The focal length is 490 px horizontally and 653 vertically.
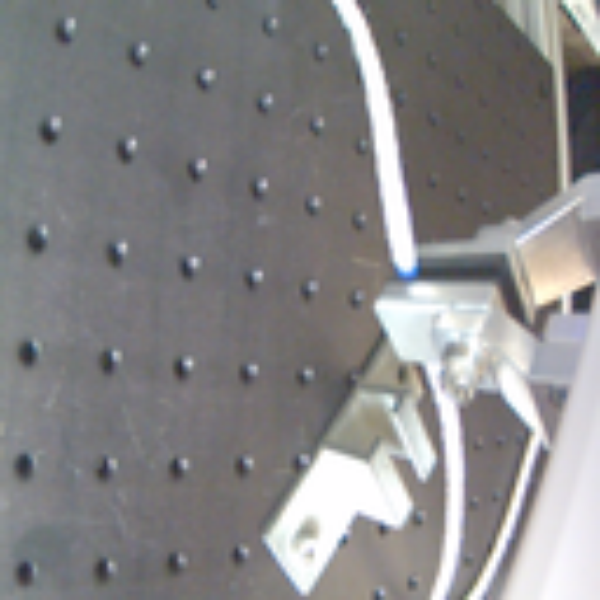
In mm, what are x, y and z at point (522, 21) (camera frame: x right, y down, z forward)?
(194, -179, 369)

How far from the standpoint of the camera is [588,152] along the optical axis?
2.734 ft

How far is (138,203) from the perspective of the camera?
0.146m

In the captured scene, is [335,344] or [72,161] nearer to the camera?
[72,161]

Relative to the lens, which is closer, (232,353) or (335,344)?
(232,353)

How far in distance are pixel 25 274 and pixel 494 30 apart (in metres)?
0.282

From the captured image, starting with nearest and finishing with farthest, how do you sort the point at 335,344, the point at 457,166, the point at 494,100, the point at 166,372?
the point at 166,372, the point at 335,344, the point at 457,166, the point at 494,100

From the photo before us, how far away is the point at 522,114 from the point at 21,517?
1.047ft

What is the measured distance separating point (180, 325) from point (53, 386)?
0.043 metres

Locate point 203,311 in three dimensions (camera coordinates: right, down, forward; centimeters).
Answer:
(-3.0, 0.3, 15.9)

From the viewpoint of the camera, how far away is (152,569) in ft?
0.474

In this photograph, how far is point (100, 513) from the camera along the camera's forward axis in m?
0.136

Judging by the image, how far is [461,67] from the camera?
0.252 meters

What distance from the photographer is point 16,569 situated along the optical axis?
0.394 feet

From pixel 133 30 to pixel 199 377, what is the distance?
8.8 centimetres

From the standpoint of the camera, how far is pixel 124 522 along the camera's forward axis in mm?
140

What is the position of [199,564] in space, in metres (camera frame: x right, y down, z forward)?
(-0.032, 0.067, 0.154)

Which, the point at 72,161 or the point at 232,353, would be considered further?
the point at 232,353

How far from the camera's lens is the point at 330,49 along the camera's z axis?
19.4 centimetres

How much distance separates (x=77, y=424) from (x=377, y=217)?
135mm

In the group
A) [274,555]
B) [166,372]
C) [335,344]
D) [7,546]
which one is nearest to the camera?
[7,546]

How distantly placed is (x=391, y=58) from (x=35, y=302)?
0.172 metres

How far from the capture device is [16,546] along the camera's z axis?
0.120 metres
